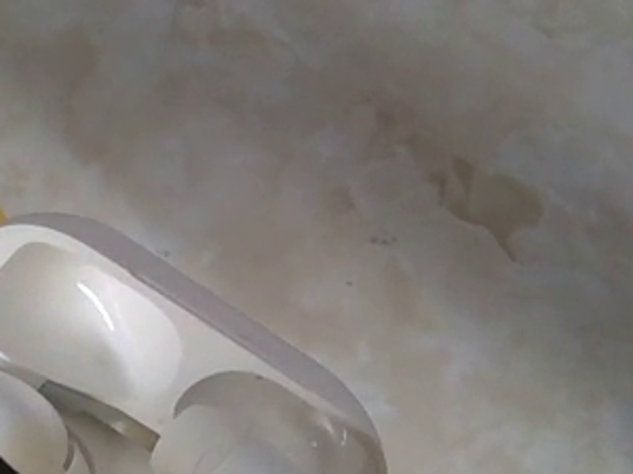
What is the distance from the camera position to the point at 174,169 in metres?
0.327

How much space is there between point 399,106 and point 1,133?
162 millimetres

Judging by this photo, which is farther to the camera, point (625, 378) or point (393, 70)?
point (393, 70)

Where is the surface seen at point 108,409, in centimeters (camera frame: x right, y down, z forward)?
(-2.6, 2.2, 10.2)

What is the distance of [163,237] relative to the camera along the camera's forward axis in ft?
1.052

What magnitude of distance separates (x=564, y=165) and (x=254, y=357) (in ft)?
0.845

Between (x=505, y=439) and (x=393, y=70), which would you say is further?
(x=393, y=70)

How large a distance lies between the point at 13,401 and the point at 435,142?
0.849 feet

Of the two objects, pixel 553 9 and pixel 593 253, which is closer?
pixel 593 253

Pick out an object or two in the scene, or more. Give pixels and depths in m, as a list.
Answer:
- case [125,382]: 0.100 m

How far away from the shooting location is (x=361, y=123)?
0.333 meters

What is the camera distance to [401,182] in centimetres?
32.8

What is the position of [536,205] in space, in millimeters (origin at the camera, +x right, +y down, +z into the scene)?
(84, -12, 326)

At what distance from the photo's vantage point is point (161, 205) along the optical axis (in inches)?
12.74

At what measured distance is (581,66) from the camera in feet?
1.116

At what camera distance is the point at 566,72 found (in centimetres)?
34.0

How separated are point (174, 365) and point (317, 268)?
221 mm

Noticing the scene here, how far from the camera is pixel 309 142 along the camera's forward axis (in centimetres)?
33.1
